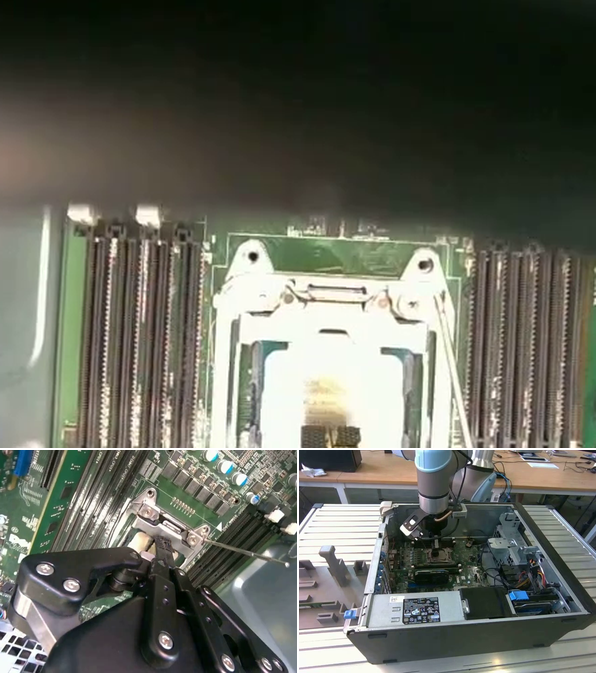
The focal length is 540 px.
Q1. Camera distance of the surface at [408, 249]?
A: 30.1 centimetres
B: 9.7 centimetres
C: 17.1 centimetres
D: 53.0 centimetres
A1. C

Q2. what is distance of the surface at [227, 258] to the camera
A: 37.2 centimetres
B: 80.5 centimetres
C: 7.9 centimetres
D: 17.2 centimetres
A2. D

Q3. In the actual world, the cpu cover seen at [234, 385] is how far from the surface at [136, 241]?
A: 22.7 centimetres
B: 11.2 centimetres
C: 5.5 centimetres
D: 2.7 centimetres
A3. C

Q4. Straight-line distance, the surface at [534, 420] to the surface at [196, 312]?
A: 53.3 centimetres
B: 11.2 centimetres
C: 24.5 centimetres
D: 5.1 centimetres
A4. B

